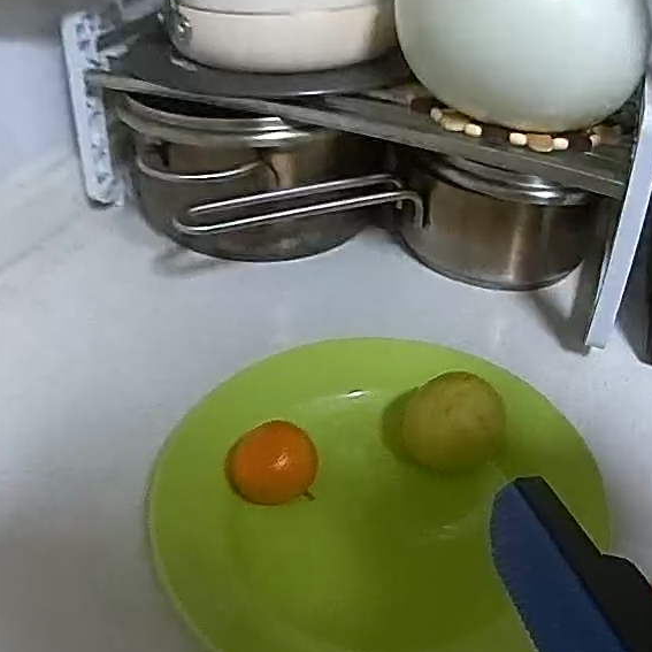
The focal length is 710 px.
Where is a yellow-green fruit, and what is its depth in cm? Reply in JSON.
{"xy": [454, 420], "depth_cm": 31.9}
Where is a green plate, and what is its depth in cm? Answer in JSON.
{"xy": [351, 613], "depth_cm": 28.0}
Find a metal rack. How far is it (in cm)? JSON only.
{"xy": [351, 107], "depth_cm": 40.8}
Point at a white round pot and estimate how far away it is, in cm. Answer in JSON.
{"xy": [523, 27], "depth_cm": 31.6}
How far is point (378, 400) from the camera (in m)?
0.379
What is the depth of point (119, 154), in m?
0.551
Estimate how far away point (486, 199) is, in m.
0.424
